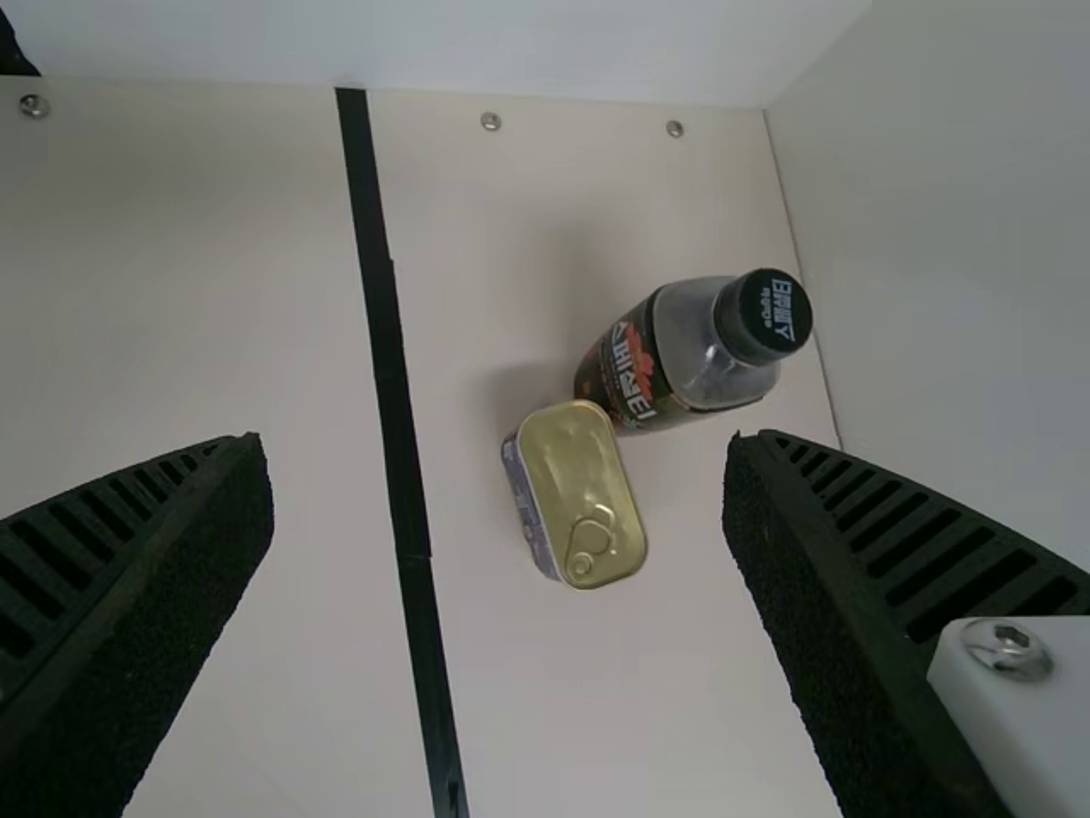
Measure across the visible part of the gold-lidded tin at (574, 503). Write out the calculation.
True size ≈ 9.9 cm
Endpoints: (545, 407), (600, 585)
Size in the image = √((600 − 545)² + (585 − 407)²) = 186 px
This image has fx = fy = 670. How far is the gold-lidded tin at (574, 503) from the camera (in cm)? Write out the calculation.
Depth = focal length × true size ÷ size in the image = 670 × 9.9 ÷ 186 = 35.7 cm
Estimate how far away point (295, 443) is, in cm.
36.6
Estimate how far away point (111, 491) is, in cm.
9.1
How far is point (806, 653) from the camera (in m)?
0.082
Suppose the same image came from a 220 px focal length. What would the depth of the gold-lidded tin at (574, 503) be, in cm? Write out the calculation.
Depth = focal length × true size ÷ size in the image = 220 × 9.9 ÷ 186 = 11.7 cm
